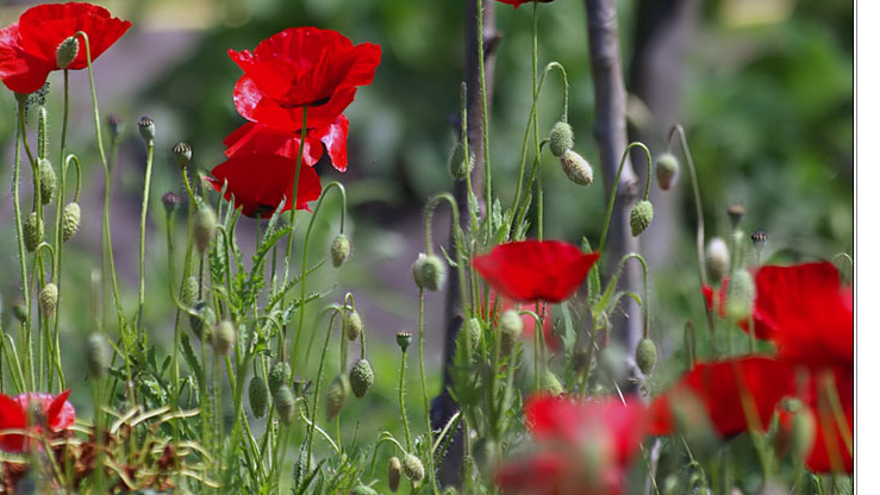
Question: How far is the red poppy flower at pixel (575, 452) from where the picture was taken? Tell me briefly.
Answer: Close to 76.8 cm.

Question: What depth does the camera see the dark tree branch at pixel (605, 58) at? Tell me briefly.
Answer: That's 116.0 cm.

